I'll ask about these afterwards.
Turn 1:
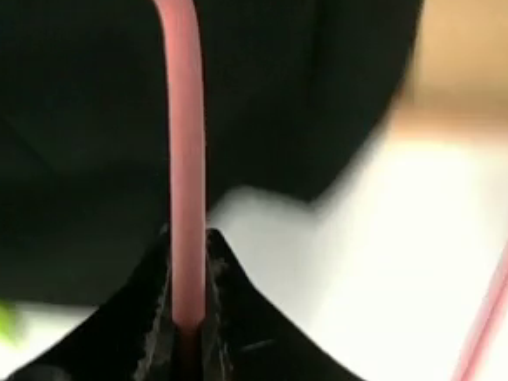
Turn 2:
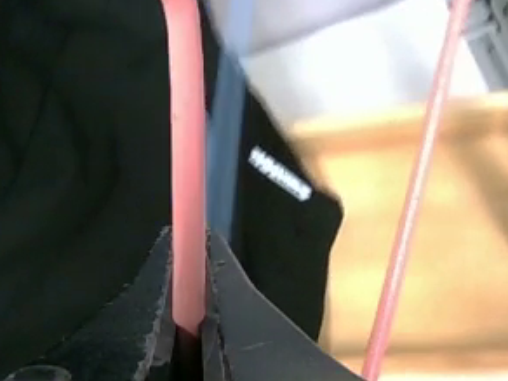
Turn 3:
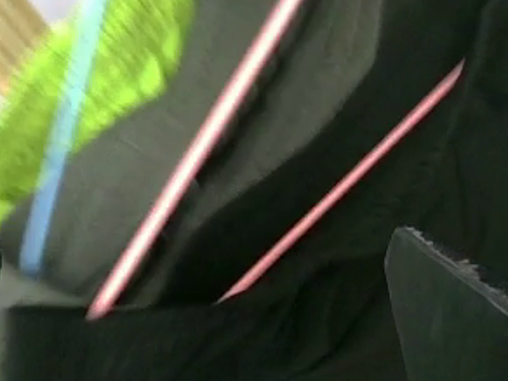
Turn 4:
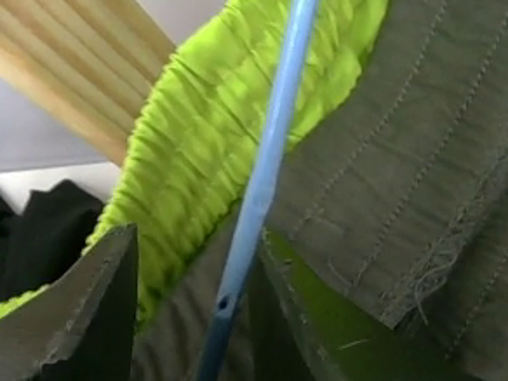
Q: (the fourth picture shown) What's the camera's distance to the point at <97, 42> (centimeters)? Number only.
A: 20.6
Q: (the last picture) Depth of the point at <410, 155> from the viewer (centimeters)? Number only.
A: 19.0
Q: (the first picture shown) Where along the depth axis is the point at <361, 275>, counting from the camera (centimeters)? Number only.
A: 49.5
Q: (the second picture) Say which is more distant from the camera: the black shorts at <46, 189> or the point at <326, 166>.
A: point at <326, 166>
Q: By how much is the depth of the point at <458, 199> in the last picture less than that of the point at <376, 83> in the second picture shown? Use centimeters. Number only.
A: 54.2
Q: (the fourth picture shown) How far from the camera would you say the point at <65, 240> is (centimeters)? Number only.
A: 54.2
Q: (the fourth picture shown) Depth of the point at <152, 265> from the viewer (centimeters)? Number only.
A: 16.8
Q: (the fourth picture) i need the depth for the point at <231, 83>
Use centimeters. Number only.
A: 16.8
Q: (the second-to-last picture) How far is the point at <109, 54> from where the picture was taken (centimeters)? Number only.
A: 33.4
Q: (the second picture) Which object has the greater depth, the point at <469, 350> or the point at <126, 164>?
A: point at <469, 350>
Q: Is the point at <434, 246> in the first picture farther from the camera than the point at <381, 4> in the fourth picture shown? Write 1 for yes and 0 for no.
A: 1
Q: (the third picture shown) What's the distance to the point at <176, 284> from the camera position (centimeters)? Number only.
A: 28.4
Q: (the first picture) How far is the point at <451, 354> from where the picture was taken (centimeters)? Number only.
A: 46.8
